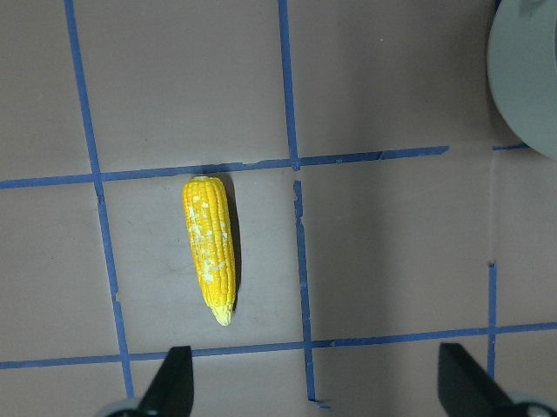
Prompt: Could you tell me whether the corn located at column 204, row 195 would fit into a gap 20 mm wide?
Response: no

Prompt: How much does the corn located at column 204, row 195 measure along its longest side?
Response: 178 mm

